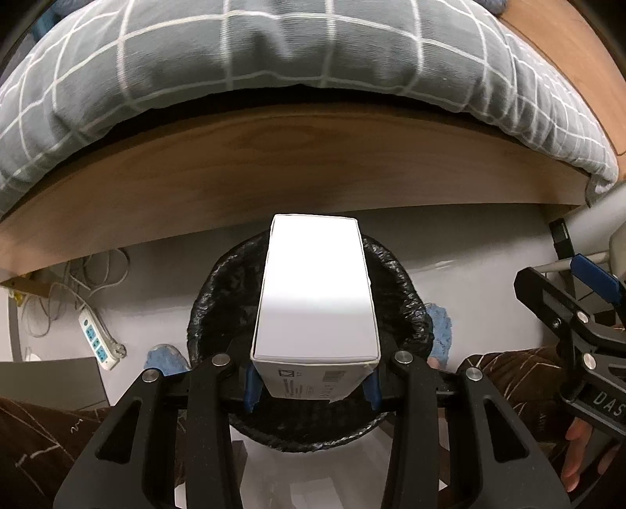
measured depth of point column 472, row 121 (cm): 15.4
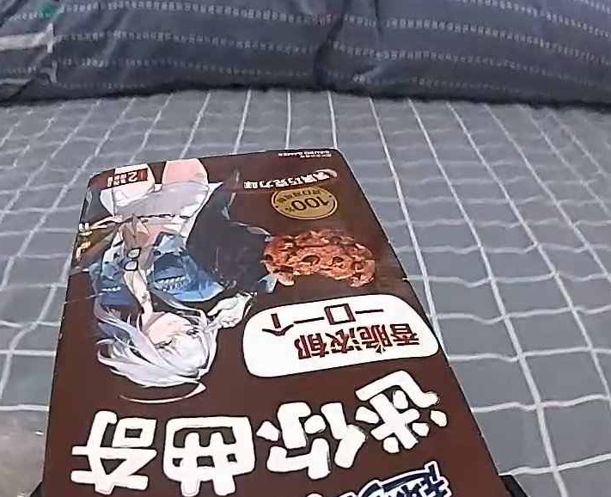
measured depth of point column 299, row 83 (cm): 65.2
